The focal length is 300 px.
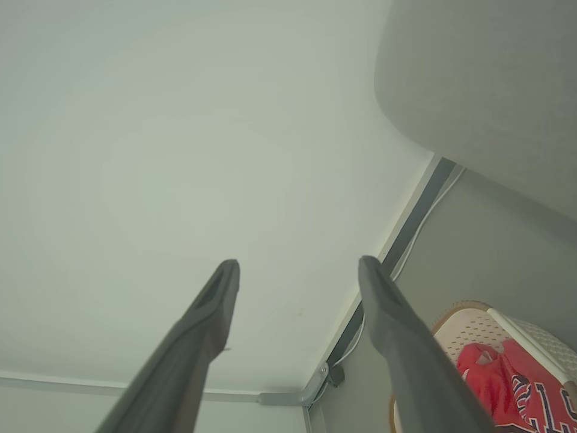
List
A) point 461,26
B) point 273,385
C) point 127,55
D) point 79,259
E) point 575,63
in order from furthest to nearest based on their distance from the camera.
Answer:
point 273,385 > point 79,259 > point 127,55 > point 461,26 > point 575,63

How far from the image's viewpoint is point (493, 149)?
229 millimetres

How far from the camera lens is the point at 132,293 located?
75.0 centimetres

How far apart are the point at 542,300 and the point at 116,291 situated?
35.31 inches

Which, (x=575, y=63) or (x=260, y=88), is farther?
(x=260, y=88)

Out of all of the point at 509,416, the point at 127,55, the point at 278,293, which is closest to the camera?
the point at 509,416

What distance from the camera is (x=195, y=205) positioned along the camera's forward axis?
0.672 metres

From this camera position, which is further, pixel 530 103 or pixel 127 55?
pixel 127 55

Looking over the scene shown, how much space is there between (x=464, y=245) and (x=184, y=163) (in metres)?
0.622

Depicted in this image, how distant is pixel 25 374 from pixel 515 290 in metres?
1.238

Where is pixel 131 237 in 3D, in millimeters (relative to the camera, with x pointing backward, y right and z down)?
(-681, -360, 48)

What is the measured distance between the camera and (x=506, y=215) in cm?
54.8

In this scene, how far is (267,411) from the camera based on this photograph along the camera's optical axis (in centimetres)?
95.7

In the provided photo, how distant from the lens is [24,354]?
77.2 centimetres

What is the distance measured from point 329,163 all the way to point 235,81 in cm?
25.3

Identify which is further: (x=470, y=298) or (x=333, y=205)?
(x=333, y=205)

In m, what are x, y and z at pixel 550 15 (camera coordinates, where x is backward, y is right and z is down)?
(-0.168, 0.152, -0.117)

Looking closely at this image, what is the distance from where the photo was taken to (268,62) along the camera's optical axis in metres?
0.567

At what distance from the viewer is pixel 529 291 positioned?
47.1 centimetres

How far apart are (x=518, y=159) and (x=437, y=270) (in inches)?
21.19

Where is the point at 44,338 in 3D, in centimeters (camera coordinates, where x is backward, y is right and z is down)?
(-76.4, -65.5, 32.6)

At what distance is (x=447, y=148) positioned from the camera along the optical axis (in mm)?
306

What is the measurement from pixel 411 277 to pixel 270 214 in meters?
0.403
